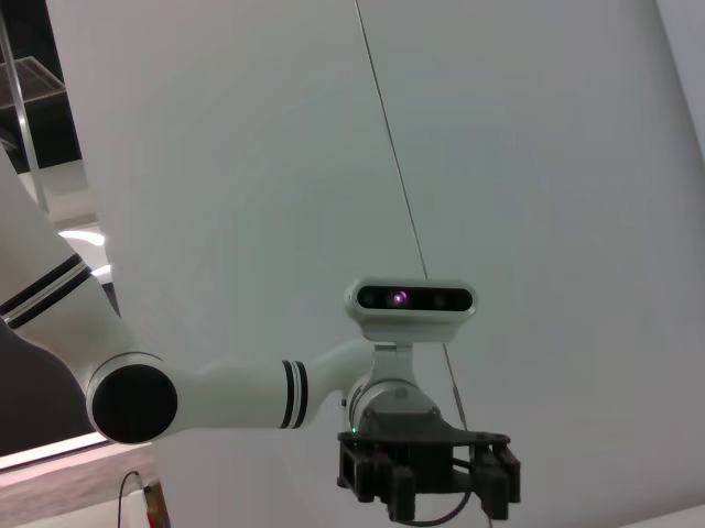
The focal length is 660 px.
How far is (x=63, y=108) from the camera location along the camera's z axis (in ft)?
16.21

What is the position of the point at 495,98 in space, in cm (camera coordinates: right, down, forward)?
(17.2, -21.3, 85.4)

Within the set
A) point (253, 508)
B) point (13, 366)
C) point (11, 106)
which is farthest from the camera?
point (11, 106)

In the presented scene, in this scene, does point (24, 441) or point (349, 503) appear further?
point (24, 441)

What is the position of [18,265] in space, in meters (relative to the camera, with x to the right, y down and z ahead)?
(-0.239, 0.000, 0.471)

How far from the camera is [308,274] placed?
2.786 feet

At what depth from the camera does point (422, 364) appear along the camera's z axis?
0.85m

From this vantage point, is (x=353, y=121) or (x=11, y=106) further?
(x=11, y=106)

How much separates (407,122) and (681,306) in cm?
41.4

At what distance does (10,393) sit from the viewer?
131.53 inches

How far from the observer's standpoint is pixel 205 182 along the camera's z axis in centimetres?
85.3

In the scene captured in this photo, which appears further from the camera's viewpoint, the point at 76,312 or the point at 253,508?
the point at 253,508

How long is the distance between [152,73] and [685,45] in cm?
66.4

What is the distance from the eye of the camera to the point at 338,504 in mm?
837

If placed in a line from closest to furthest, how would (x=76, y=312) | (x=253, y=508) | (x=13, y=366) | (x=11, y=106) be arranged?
(x=76, y=312) < (x=253, y=508) < (x=13, y=366) < (x=11, y=106)

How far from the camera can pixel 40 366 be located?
11.003 feet

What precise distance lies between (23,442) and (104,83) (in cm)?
305.9

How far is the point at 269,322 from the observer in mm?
847

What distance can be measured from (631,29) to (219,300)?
628mm

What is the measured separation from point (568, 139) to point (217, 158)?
44.7 cm

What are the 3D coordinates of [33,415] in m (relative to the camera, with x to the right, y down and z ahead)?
(-1.626, 0.748, 3.357)

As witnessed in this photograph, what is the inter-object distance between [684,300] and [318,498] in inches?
20.46

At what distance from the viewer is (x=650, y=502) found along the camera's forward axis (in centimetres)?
83.6
